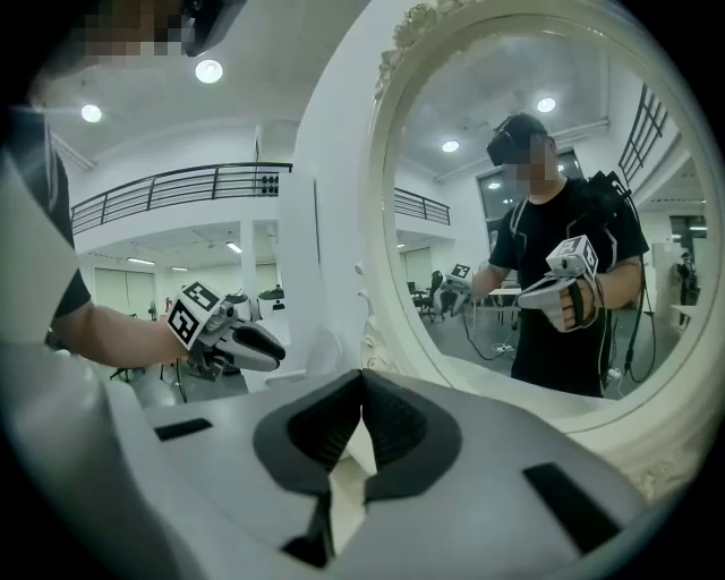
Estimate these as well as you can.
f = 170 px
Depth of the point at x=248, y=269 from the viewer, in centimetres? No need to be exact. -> Depth: 275 cm.
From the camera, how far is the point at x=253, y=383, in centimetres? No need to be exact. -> Looks like 90 cm.
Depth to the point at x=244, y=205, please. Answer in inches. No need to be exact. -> Depth: 107 in.
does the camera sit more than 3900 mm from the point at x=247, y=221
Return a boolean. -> false
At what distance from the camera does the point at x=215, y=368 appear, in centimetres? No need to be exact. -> It's roughly 21 cm from the lens.
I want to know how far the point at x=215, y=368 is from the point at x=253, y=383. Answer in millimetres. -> Somewhere around 969 mm.
